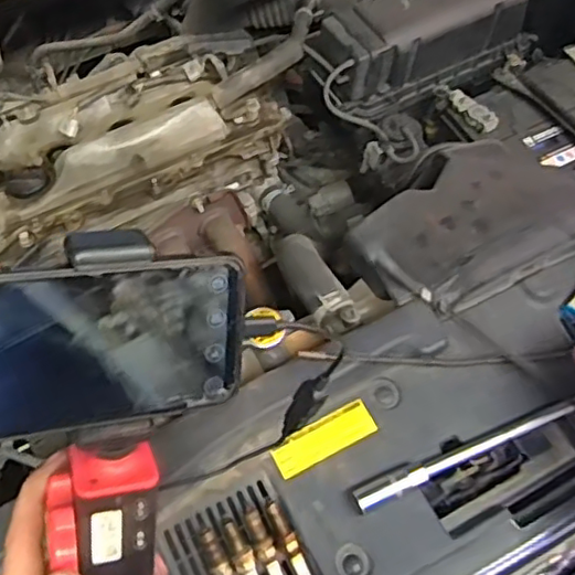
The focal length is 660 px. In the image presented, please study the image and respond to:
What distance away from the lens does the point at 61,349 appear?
0.874 feet

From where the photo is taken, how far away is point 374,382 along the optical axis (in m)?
0.65

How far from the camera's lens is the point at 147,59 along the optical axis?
99.0 cm

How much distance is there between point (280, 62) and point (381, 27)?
0.16 meters

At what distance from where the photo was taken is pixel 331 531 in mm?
591

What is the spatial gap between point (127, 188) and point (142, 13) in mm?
380

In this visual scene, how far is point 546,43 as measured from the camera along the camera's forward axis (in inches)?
45.35

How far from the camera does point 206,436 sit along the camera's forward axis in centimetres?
62.5

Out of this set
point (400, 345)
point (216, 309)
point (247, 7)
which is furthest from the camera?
point (247, 7)

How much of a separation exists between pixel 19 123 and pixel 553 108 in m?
0.78

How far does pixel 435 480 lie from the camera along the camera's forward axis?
620mm

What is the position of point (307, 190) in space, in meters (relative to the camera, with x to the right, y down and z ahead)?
(0.037, -0.192, 1.296)

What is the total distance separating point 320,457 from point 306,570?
0.09m

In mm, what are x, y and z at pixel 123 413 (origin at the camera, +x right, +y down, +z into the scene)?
(-72, 55, 288)

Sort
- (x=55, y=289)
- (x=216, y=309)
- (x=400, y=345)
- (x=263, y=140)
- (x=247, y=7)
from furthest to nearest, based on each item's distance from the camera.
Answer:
(x=247, y=7)
(x=263, y=140)
(x=400, y=345)
(x=216, y=309)
(x=55, y=289)

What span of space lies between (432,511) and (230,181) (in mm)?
563

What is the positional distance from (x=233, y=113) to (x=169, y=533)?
1.874 feet

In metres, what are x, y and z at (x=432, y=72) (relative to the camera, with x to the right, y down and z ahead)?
(0.223, -0.335, 1.030)

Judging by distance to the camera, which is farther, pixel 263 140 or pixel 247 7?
pixel 247 7

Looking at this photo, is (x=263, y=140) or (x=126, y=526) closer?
(x=126, y=526)

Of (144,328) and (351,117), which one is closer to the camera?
(144,328)

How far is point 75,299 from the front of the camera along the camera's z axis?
0.852 feet

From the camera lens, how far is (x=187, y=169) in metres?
0.90
